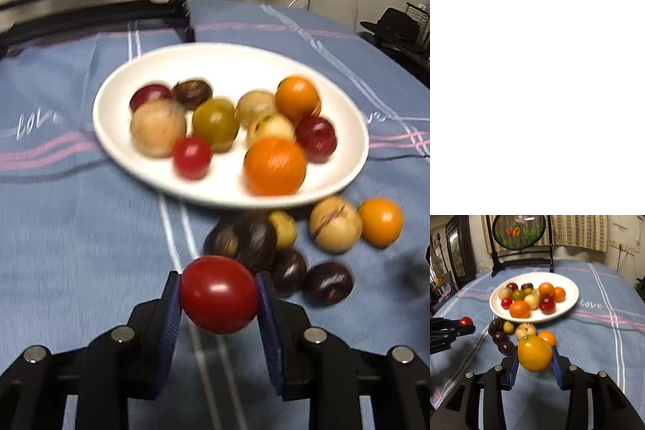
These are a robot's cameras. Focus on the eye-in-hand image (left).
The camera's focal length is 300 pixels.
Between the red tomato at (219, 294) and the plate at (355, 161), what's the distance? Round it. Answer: The Euclidean distance from the red tomato at (219, 294) to the plate at (355, 161) measures 0.18 m.
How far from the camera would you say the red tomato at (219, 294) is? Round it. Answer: The scene depth at the red tomato at (219, 294) is 0.10 m.
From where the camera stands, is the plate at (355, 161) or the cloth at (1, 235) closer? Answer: Of the two, the plate at (355, 161) and the cloth at (1, 235), the one nearest the camera is the cloth.
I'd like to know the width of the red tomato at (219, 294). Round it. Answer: The real width of the red tomato at (219, 294) is roughly 0.03 m.
